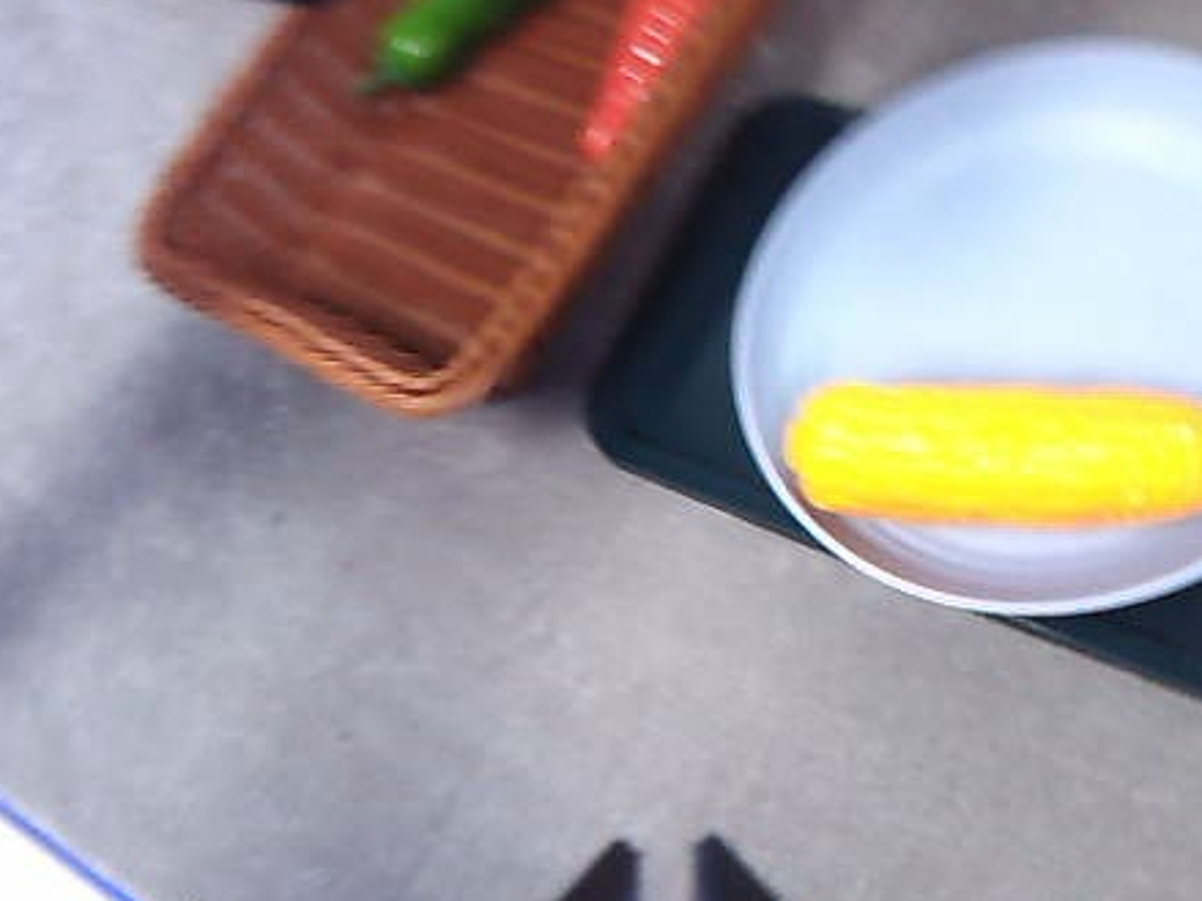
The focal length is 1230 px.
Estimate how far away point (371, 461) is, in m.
0.50
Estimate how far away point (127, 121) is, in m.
0.62
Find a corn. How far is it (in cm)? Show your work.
Location: (1022, 453)
Opposite edges: (1025, 387), (1025, 527)
Span in pixels = 527 - 387 = 140 px
Actual span ~ 4.2 cm
Depth = focal length * actual span / span in pixels = 1230 * 4.2 / 140 = 36.9 cm
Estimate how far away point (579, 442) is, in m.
0.47
